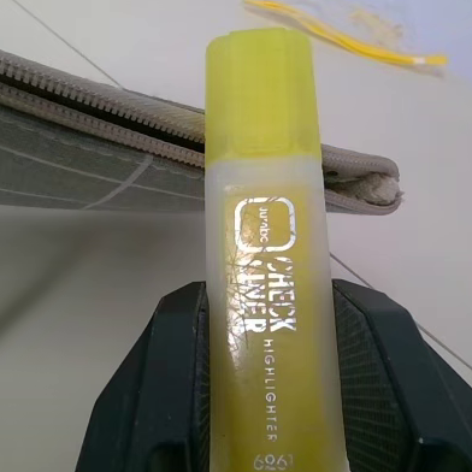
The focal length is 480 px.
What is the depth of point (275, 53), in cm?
10.1
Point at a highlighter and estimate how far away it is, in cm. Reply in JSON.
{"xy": [269, 293], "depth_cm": 8.7}
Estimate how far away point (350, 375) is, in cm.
7.7
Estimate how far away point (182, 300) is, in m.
0.085
